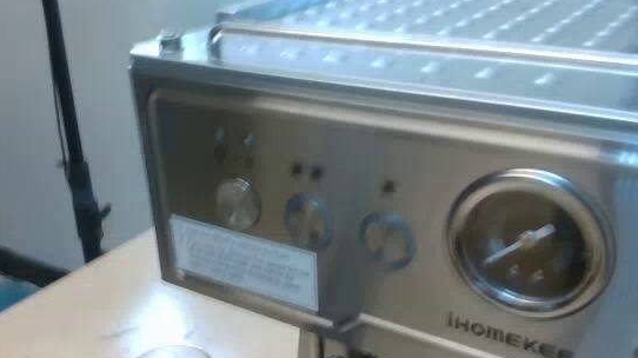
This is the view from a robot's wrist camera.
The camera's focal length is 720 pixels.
The gauge at (x=529, y=240) is approximately 4.6 cm in width.
Measured from the camera, the farther of the black stand pole and the espresso machine is the black stand pole.
Comparing the gauge at (x=529, y=240) and the white instruction label, the smaller distance from the camera belongs to the gauge.
